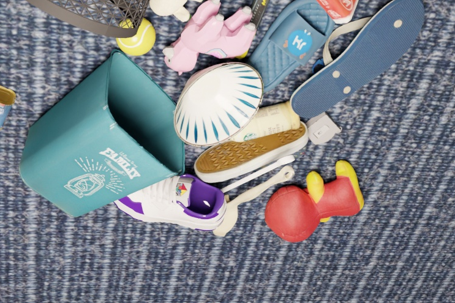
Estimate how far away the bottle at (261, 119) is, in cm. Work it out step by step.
Edge pixels: (229, 139), (300, 122)
Real span across the line of sight ≈ 14.0 cm
Span in pixels = sqrt((300 - 229)^2 + (139 - 122)^2) = 73 px
Focal length ≈ 560 px
Distance = focal length * real span / span in pixels = 560 * 14.0 / 73 = 107.4 cm
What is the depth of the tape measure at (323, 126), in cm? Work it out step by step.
Edge pixels: (309, 139), (333, 121)
Real span across the line of sight ≈ 6.0 cm
Span in pixels = sqrt((333 - 309)^2 + (139 - 121)^2) = 30 px
Distance = focal length * real span / span in pixels = 560 * 6.0 / 30 = 112.0 cm
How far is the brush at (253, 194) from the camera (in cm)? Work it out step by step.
Edge pixels: (212, 232), (290, 166)
Real span across the line of sight ≈ 20.5 cm
Span in pixels = sqrt((290 - 212)^2 + (232 - 166)^2) = 102 px
Distance = focal length * real span / span in pixels = 560 * 20.5 / 102 = 112.5 cm
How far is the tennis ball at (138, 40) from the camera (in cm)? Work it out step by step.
Edge pixels: (116, 38), (155, 38)
Real span across the line of sight ≈ 6.5 cm
Span in pixels = 155 - 116 = 39 px
Distance = focal length * real span / span in pixels = 560 * 6.5 / 39 = 93.3 cm
